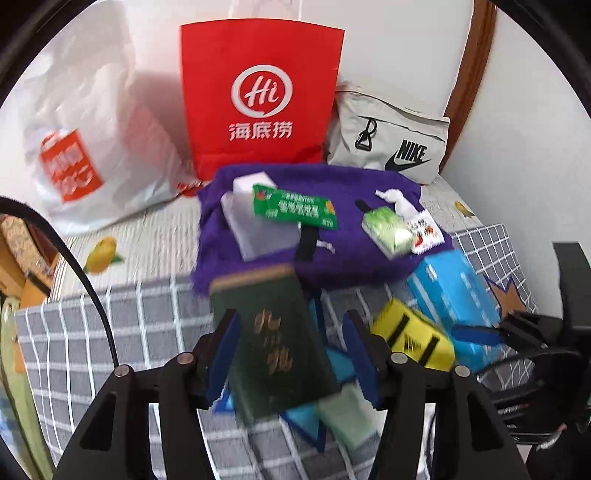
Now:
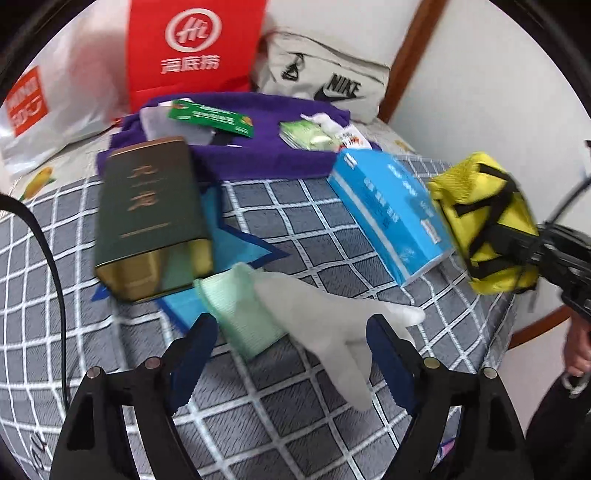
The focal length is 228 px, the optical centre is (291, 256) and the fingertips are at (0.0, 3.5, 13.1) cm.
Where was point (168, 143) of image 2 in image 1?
[281, 280]
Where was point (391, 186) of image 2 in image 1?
[463, 302]
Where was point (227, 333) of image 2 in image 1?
[336, 433]
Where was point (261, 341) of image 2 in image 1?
[360, 436]
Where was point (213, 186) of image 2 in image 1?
[313, 298]
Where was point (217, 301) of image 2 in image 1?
[330, 414]
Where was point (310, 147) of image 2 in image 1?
[394, 249]
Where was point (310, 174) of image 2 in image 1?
[393, 275]
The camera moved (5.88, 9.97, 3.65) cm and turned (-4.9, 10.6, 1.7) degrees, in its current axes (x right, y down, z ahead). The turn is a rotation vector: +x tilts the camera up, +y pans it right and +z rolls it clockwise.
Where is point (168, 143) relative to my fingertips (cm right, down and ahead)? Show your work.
Match in image 1: (281, 280)
Lens distortion: too large to triangulate
Depth by eye ≈ 15.5 cm
Right of the camera ≈ -10.5 cm
Down from the camera ≈ -9.6 cm
From the fingertips = (right, down, depth) − fingertips = (-10.5, -9.6, 15.5) − (0.0, 3.5, 13.1) = (-10.5, -13.1, 2.4) cm
If I closed now, would that point be between the fingertips? no
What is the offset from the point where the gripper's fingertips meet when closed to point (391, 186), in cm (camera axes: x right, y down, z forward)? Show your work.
Match in image 1: (463, 302)
Lens distortion: too large to triangulate
Depth by eye ≈ 20.9 cm
Right of the camera ≈ 10.3 cm
Down from the camera ≈ -7.2 cm
From the fingertips = (right, down, depth) − fingertips = (10.3, -7.2, 20.9) − (0.0, 3.5, 13.1) = (10.3, -10.7, 7.8) cm
If I closed now, would that point be between the fingertips? no
